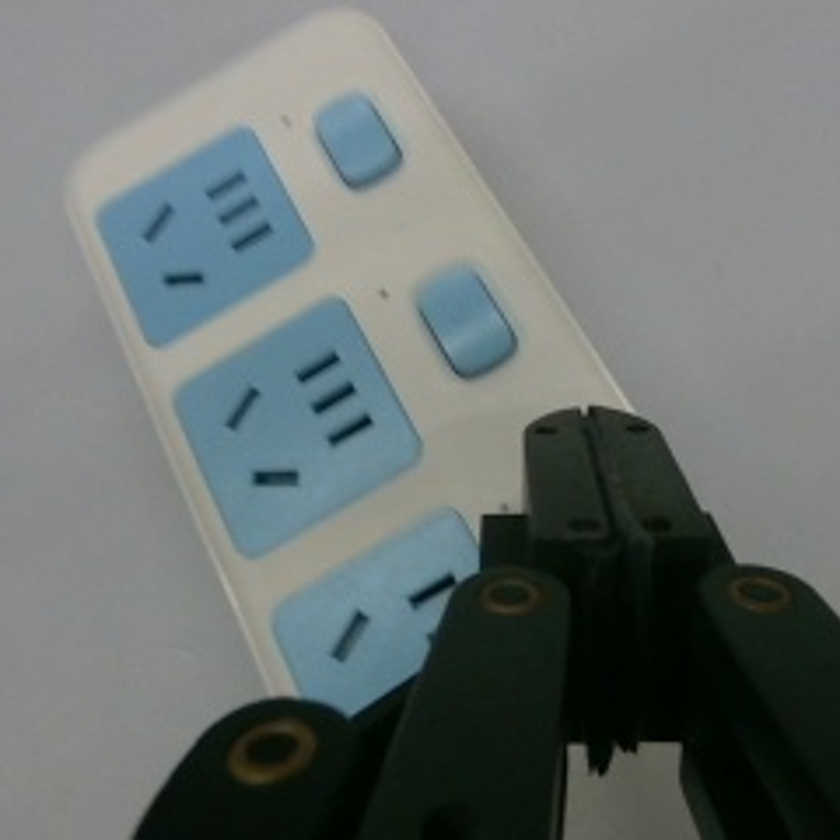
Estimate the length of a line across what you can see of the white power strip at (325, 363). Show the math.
Physical span ~ 6.9 cm
Endpoints: (174, 461), (518, 239)
Apparent span = sqrt((518 - 174)**2 + (461 - 239)**2) = 409 px
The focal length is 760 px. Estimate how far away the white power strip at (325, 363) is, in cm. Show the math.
Distance from the camera = focal length * physical span / apparent span = 760 * 6.9 / 409 = 12.8 cm
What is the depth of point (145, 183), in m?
0.144
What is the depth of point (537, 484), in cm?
8.5
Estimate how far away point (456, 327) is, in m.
0.125
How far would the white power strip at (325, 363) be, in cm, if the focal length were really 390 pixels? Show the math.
Distance from the camera = focal length * physical span / apparent span = 390 * 6.9 / 409 = 6.6 cm
